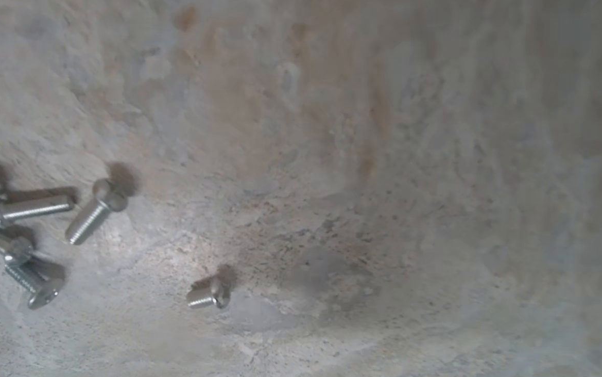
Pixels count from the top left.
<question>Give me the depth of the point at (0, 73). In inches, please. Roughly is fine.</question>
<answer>It's roughly 3 in from the lens.</answer>
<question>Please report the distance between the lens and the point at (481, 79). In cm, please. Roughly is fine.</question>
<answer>9 cm from the camera.</answer>
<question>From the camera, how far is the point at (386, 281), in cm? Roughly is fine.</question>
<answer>Roughly 11 cm from the viewpoint.</answer>
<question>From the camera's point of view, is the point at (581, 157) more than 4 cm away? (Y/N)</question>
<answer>Y</answer>
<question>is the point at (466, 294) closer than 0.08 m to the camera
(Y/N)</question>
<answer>N</answer>
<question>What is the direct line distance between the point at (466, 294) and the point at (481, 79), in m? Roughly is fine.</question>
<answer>Straight line: 0.06 m.</answer>
